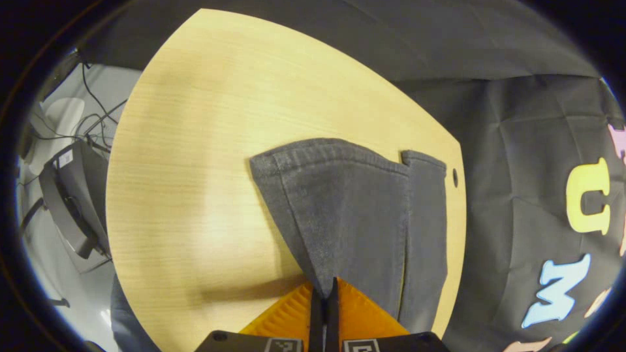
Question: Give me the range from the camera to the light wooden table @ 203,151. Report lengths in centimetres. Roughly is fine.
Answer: 14 centimetres

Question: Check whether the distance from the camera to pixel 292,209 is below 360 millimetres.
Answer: yes

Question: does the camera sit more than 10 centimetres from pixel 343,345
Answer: no

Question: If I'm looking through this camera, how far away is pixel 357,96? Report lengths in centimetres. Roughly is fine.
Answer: 27 centimetres

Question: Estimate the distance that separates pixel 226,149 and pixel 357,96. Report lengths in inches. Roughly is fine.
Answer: 8 inches

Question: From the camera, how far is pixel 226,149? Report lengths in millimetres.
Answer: 154 millimetres

